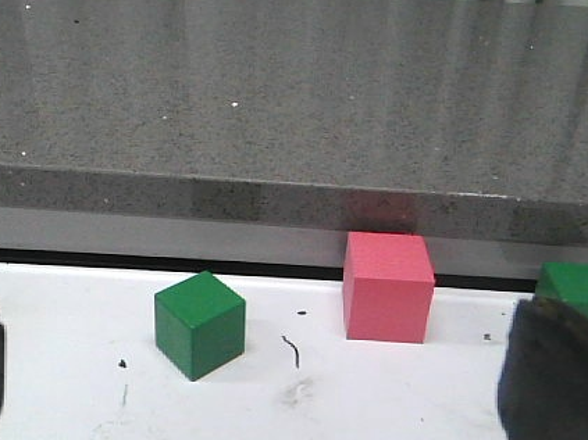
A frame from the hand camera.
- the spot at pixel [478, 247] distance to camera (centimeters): 58.3
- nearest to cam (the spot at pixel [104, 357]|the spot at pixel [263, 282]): spot at pixel [104, 357]
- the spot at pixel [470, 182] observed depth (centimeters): 56.7
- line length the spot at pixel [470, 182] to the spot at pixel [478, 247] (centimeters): 5.7
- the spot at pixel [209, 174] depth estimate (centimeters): 55.2
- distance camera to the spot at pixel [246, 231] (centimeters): 57.6
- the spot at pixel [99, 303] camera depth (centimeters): 55.4
